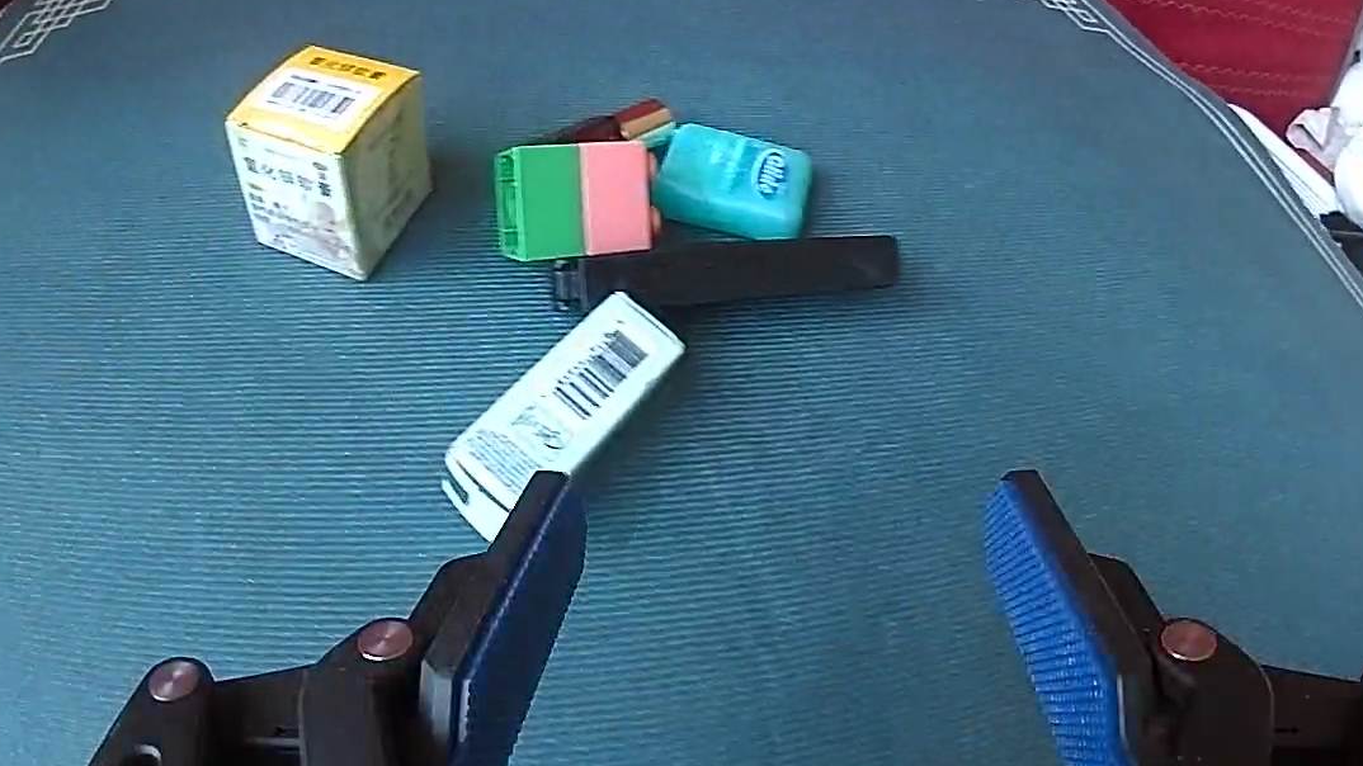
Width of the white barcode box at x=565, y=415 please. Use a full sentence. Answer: The breadth of the white barcode box at x=565, y=415 is about 2.5 centimeters.
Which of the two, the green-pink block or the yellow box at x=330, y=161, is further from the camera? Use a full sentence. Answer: Measured from the camera, the farther of the green-pink block and the yellow box at x=330, y=161 is the green-pink block.
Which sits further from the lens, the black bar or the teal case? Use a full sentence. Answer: Of the teal case and the black bar, the one with the larger depth is the teal case.
